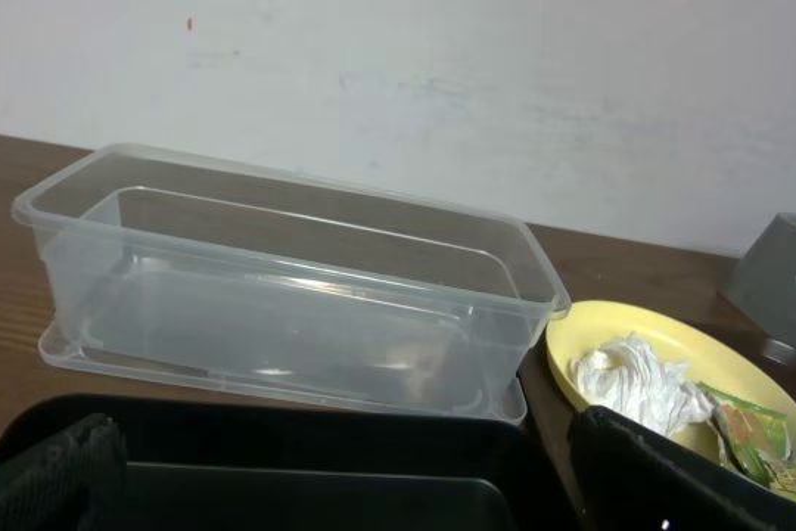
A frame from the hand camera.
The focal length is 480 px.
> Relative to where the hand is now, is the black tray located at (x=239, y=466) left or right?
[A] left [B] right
A
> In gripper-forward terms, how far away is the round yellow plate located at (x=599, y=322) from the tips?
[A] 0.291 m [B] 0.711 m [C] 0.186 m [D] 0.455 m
A
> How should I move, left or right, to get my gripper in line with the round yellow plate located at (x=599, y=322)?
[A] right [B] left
A
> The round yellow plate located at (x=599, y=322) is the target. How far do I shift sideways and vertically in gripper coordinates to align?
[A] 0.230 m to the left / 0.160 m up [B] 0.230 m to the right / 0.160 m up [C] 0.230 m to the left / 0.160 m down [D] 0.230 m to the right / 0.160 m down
D
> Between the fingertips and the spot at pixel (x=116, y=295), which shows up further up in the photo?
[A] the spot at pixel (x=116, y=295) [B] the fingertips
A
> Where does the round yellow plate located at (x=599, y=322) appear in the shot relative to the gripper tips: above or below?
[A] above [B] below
A
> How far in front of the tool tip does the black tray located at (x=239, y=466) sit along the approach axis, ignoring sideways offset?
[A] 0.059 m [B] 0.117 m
B
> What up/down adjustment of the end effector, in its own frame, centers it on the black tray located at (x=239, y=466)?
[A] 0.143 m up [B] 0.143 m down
B
